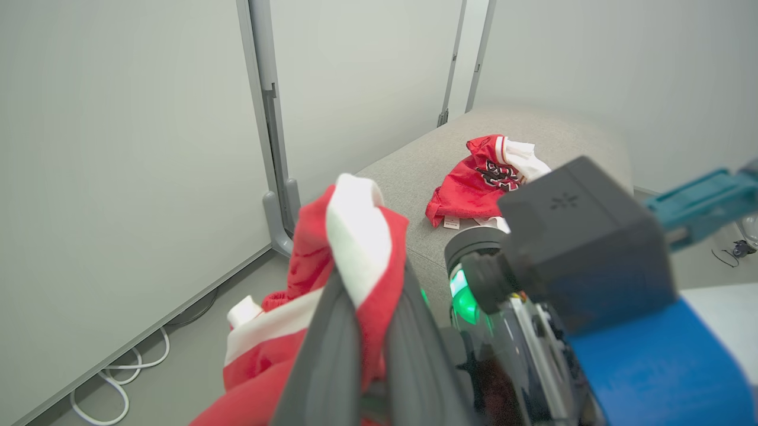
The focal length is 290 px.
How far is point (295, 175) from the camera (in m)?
0.816
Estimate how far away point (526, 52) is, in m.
1.170
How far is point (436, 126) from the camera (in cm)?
149.3
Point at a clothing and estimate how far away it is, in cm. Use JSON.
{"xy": [501, 166], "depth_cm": 48.2}
